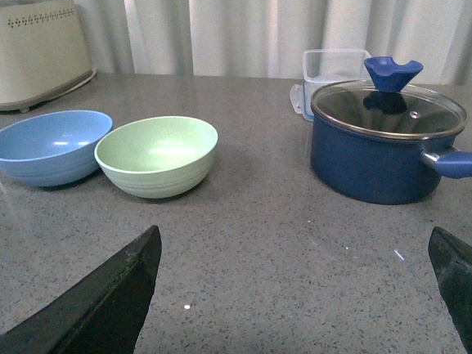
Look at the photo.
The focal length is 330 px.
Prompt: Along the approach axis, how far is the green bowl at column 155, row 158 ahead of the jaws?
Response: approximately 29.7 cm

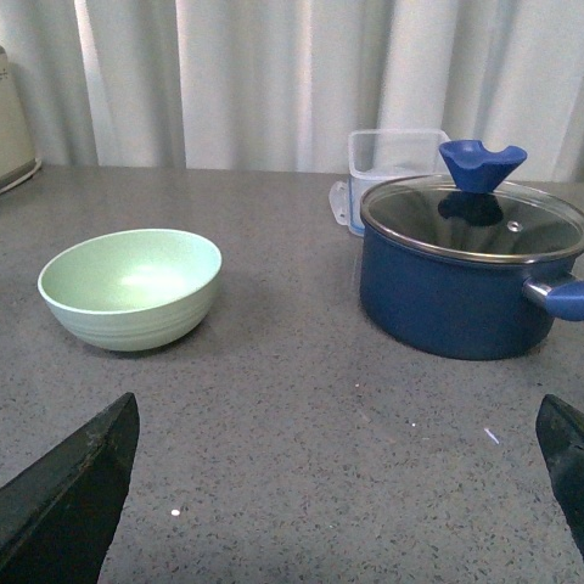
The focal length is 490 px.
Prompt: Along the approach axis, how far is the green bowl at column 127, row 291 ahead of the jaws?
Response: approximately 29.6 cm

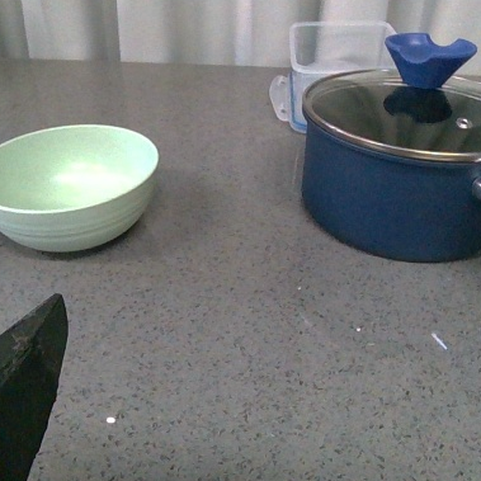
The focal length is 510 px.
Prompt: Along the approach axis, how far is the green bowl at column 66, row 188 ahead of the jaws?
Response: approximately 29.9 cm

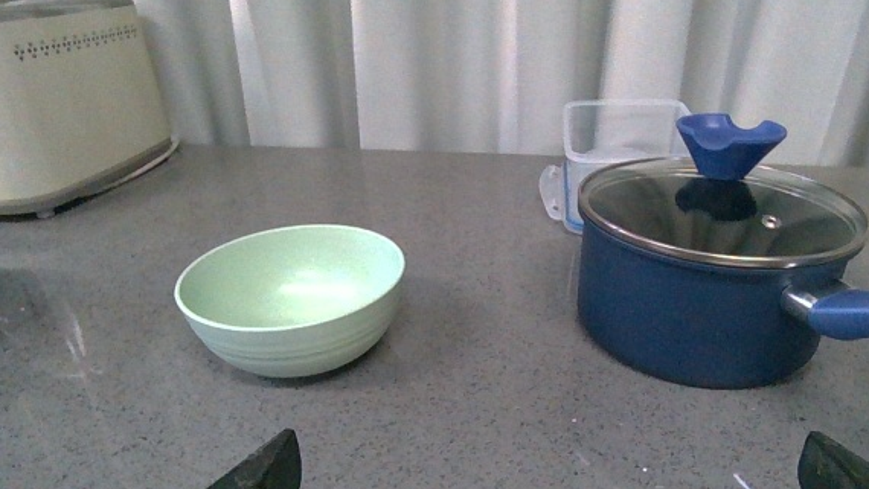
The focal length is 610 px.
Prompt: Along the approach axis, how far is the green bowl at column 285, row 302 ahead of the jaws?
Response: approximately 29.7 cm

